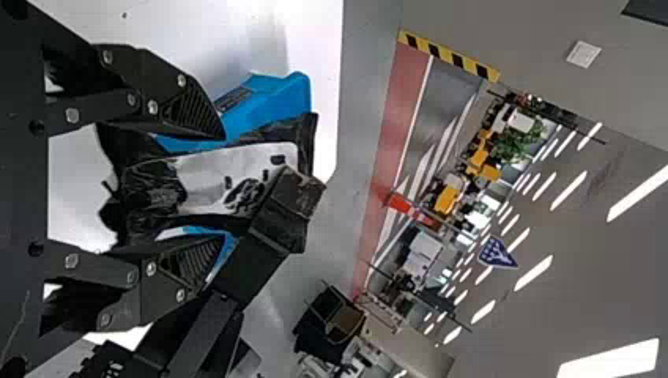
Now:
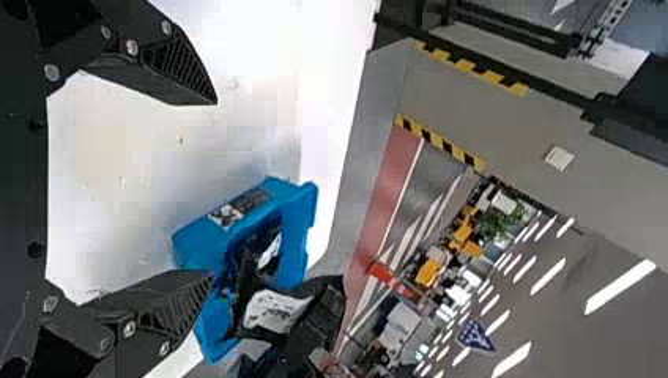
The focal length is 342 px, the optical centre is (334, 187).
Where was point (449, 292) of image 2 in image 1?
[469, 217]
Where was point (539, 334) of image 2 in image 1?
[560, 247]
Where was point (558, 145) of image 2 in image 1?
[582, 39]
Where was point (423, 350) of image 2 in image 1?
[446, 274]
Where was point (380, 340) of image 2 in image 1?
[404, 269]
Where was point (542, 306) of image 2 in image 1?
[563, 220]
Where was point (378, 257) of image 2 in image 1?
[395, 188]
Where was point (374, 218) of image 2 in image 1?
[386, 147]
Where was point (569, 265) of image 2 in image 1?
[591, 176]
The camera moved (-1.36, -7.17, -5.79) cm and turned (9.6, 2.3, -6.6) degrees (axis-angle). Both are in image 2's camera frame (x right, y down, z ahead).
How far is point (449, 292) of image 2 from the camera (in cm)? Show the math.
Same point in image 1: (469, 217)
Lens distortion: small
With the camera's turn undone = (469, 217) rotated by (-9.6, -2.3, 6.6) degrees = (450, 290)
Shift in y = 290 - 292 = -2 px, too small to triangulate
Depth ≈ 791.2 cm
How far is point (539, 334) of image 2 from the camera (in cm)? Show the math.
Same point in image 1: (560, 247)
Lens distortion: small
With the camera's turn undone = (560, 247) rotated by (-9.6, -2.3, 6.6) degrees = (540, 332)
Shift in y = 332 - 334 = -2 px, too small to triangulate
Depth ≈ 494.6 cm
